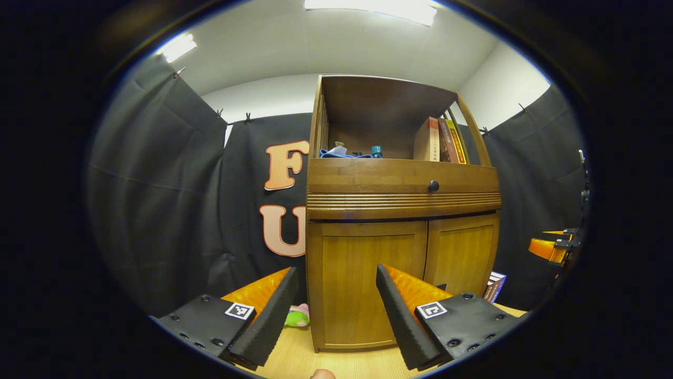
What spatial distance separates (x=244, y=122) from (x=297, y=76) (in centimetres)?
94.8

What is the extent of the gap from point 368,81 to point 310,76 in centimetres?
130.3

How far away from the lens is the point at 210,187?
79.1cm

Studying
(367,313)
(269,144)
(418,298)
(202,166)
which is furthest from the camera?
(269,144)

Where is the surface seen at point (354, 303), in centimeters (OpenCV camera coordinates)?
(4.6, 31.2, 32.6)

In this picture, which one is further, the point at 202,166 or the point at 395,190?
the point at 202,166

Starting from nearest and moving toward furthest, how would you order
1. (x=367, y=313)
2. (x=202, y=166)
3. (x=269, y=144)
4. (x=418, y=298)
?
(x=418, y=298), (x=367, y=313), (x=202, y=166), (x=269, y=144)

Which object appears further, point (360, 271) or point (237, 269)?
point (237, 269)

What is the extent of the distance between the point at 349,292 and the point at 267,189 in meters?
0.79

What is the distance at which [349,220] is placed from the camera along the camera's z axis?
0.36 metres

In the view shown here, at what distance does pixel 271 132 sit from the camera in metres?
1.04

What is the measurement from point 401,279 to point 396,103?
2.702 ft

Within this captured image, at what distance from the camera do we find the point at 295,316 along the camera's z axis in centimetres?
54.3

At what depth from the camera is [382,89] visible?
587 mm

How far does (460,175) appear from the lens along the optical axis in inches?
13.96

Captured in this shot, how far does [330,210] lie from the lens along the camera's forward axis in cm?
35.2

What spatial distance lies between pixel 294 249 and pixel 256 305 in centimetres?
85.4

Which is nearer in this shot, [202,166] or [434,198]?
[434,198]

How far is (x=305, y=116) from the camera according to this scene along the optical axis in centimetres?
106.9

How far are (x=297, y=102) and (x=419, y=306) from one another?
5.126ft

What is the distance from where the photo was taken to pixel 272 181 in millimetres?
934

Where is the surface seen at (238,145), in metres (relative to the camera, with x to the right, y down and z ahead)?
(-0.676, -0.366, 0.993)

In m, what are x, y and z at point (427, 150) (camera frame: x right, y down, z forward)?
(0.341, -0.173, 0.542)
